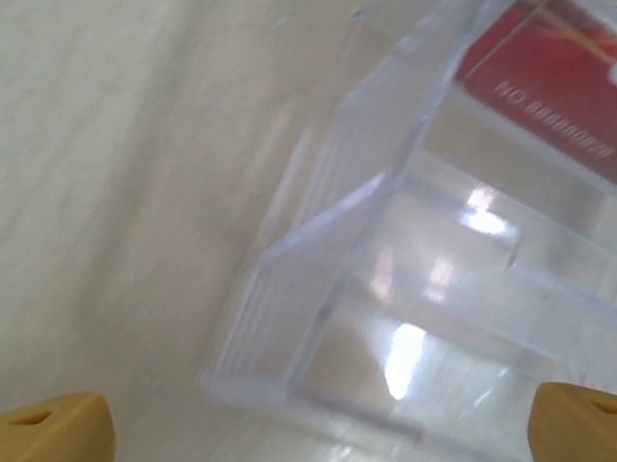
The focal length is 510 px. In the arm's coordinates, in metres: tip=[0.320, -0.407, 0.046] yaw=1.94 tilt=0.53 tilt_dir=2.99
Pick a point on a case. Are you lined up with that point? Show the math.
Case: at (448, 292)
Where the gripper would land: (285, 371)
Offset right in the image ≈ 0.042 m
Offset up in the image ≈ 0.017 m
Image right, in the arm's axes = (cos(yaw), sin(yaw)) = (cos(1.94), sin(1.94)) = (-0.361, 0.933)
Image up, in the arm's axes = (-sin(yaw), cos(yaw)) = (-0.933, -0.361)
Move = offset right × image right + offset up × image up = 0.042 × (-0.361, 0.933) + 0.017 × (-0.933, -0.361) = (-0.031, 0.033) m
New position = tip + move = (0.320, -0.407) + (-0.031, 0.033) = (0.289, -0.374) m
Distance to move = √((-0.031)² + 0.033²) = 0.045 m
Lined up (within 0.02 m)? 0.045 ≥ 0.02, so no
